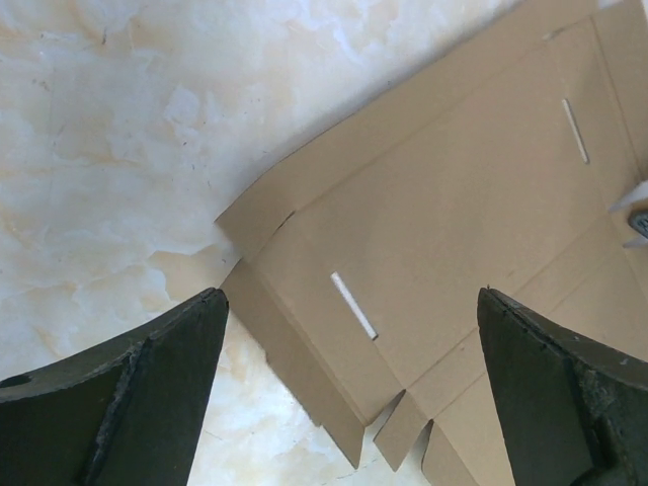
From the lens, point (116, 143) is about 19.8 centimeters away.
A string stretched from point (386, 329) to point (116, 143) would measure 17.1 centimeters.
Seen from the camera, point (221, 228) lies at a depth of 21.9 centimeters.
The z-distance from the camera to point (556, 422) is 8.9 centimeters.
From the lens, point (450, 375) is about 28.1 centimeters away.
